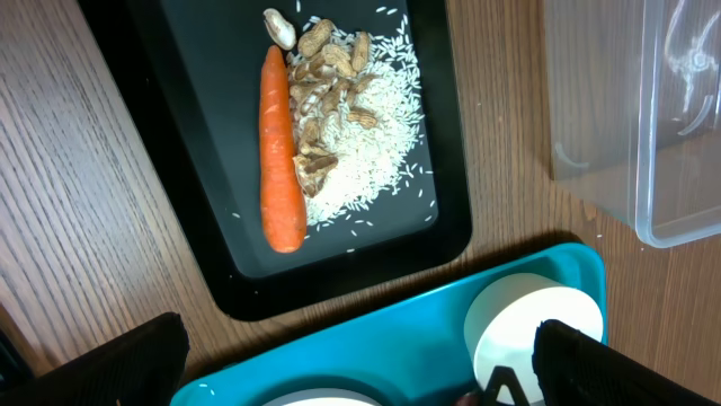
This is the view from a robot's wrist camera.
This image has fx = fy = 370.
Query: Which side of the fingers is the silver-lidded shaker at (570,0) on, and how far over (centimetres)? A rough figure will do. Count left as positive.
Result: can't see any silver-lidded shaker
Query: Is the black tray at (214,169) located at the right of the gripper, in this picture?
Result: no
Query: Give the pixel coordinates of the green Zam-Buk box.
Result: not in frame
